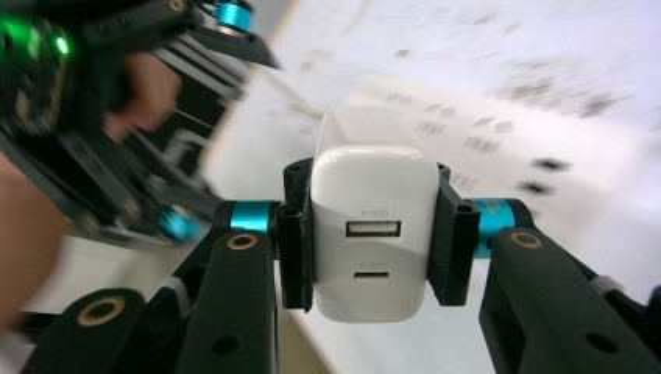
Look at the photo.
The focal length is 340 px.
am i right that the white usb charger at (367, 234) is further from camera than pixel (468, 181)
No.
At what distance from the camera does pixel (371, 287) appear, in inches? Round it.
Roughly 4 in.
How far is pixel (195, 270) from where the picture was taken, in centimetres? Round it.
7 cm from the camera.
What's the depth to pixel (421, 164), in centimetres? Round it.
About 8 cm.
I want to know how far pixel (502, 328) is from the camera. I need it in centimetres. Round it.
The depth is 7 cm.
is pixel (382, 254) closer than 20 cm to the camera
Yes.
